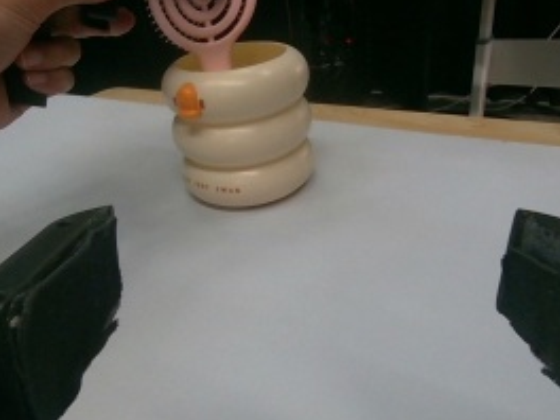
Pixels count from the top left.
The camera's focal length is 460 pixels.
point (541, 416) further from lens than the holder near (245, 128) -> No
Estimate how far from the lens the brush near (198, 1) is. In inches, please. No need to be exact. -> 11
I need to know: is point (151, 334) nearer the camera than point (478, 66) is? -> Yes
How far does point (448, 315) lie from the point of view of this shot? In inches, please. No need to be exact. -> 9
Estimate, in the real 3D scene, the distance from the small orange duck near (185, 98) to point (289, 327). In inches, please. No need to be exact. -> 6
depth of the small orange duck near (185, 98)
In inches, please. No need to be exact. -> 11
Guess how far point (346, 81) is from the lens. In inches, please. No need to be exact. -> 80
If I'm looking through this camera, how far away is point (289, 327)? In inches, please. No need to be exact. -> 9
